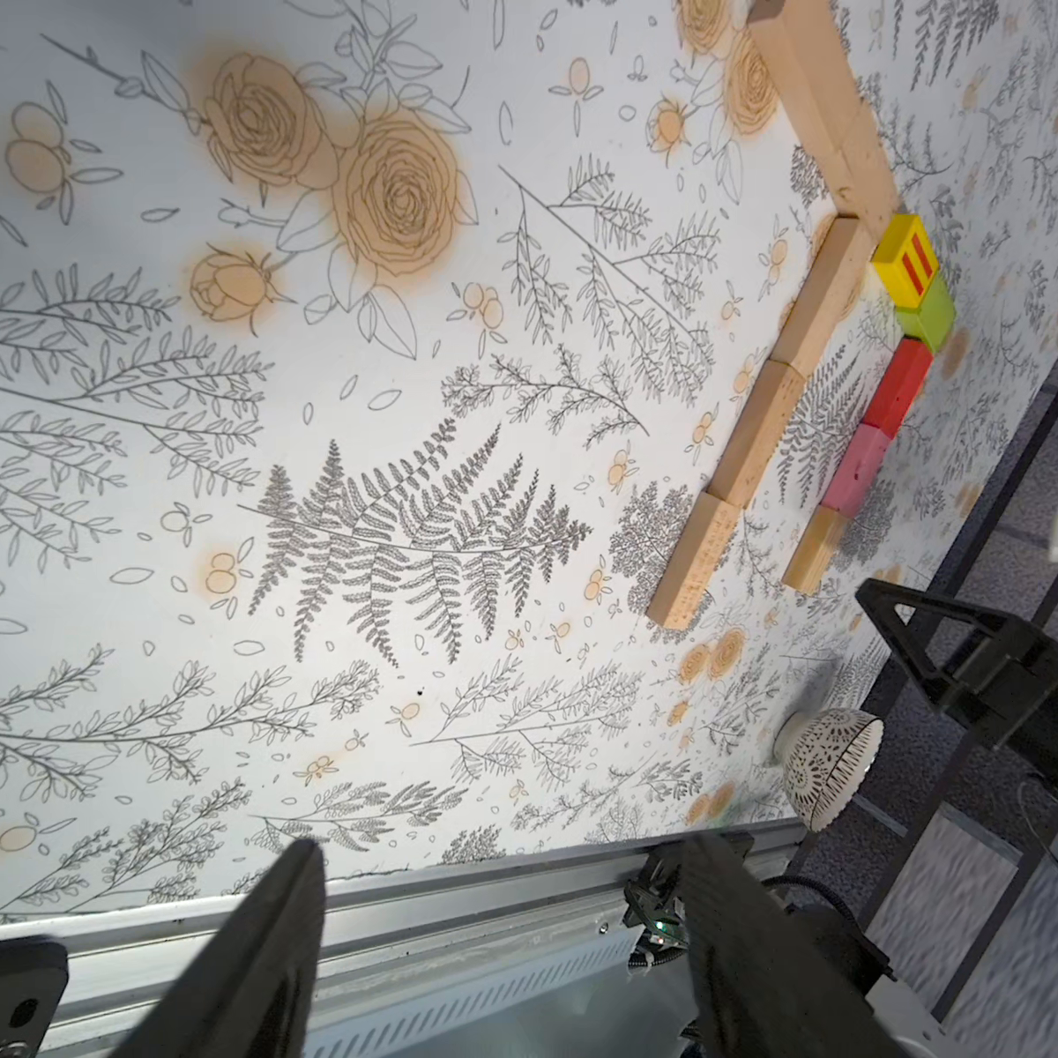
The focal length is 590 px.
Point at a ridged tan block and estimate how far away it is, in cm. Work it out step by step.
Position in the image: (713, 519)
Opposite edges: (664, 627), (722, 500)
Size in pixels = √((722 - 664)² + (627 - 500)²) = 140 px
Physical size ≈ 7.4 cm
Distance from the camera = focal length · physical size / size in pixels = 590 · 7.4 / 140 = 31.2 cm
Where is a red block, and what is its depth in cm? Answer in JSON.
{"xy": [902, 383], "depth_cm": 40.9}
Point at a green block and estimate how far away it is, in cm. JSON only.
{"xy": [925, 321], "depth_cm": 39.1}
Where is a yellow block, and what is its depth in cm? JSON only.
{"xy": [907, 262], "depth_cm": 34.9}
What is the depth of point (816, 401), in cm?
37.5
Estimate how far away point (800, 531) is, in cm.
43.2
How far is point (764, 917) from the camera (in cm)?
7.5
